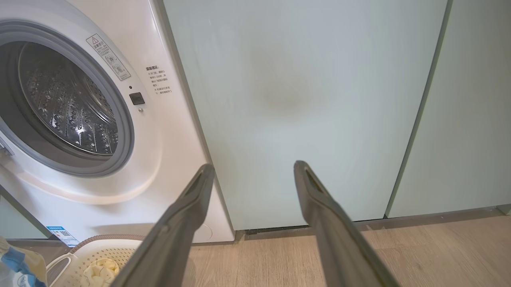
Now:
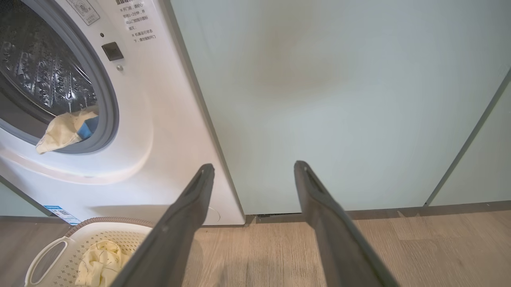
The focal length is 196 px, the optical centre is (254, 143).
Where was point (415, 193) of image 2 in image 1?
[374, 206]
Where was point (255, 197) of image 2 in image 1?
[243, 213]
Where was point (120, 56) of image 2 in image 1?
[142, 102]
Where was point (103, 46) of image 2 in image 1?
[130, 94]
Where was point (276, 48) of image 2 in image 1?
[254, 99]
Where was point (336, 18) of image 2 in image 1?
[293, 81]
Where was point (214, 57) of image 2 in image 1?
[212, 105]
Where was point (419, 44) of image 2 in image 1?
[350, 96]
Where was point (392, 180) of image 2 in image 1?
[352, 195]
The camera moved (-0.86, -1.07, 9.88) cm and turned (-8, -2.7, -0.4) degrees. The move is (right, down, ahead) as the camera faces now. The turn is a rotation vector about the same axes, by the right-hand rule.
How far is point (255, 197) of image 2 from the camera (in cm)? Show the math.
Same point in image 1: (243, 213)
Lens distortion: small
Corrected for the turn = (243, 213) rotated by (8, 2.7, 0.4) degrees = (252, 183)
Disparity in y = 183 - 197 = -14 px
Pixels from centre = 183 - 143 = 40 px
Depth = (focal length · move down - pixels from centre · move ahead) / disparity = (196 · (-1.07) - 40 · 9.88) / (-14) = (-209.72 - 395.2) / (-14) = -604.92 / (-14) = 43.2 cm
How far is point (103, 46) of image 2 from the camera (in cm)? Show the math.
Same point in image 1: (130, 94)
Lens distortion: too large to triangulate
Depth ≈ 25.7 cm
